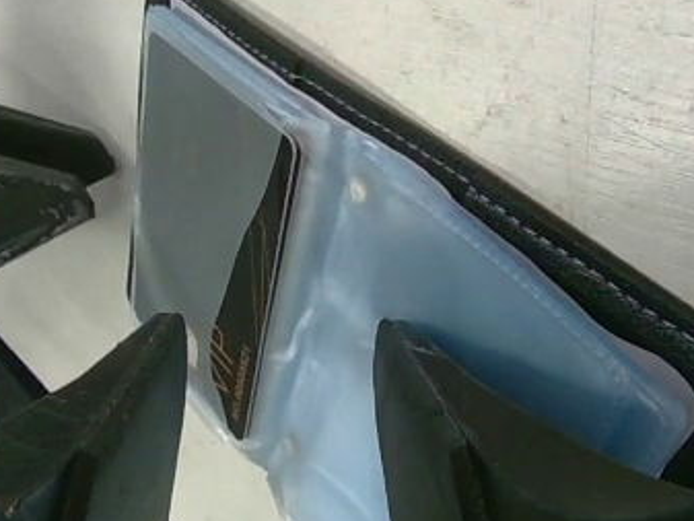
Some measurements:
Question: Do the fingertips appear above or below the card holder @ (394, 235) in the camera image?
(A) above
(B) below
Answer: B

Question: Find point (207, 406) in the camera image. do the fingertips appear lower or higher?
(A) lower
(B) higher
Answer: B

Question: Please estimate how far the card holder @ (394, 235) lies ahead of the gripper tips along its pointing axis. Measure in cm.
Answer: 0.9 cm

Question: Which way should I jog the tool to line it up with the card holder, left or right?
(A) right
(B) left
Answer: A

